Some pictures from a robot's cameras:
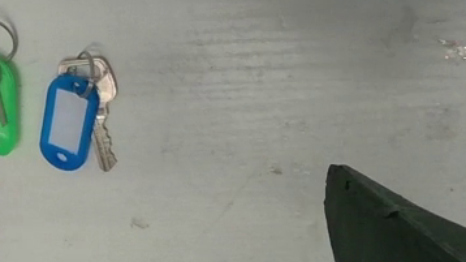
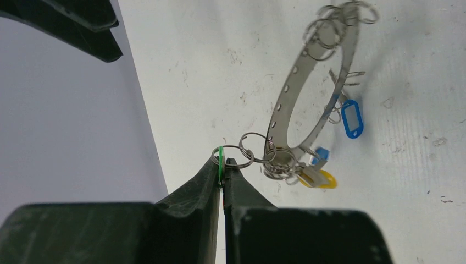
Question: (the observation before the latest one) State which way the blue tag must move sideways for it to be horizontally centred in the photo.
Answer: Right

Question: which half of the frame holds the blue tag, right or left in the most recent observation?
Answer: Right

